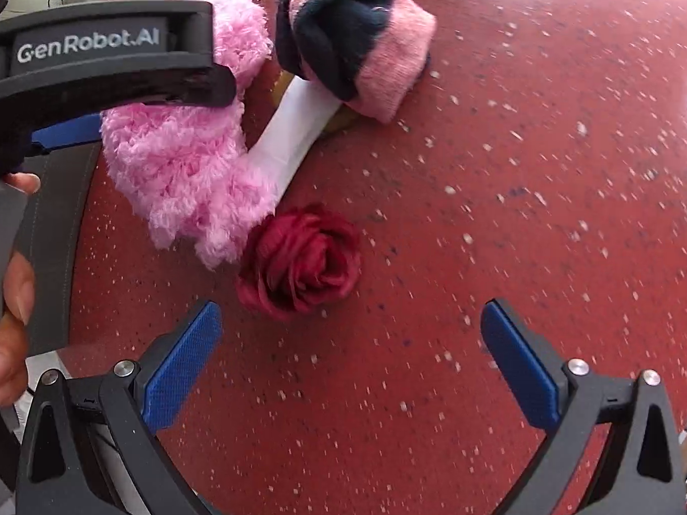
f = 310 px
- How wide is the red fabric rose, so I know how far to open the claw?
Options: 2 inches | 1 inch
- 2 inches
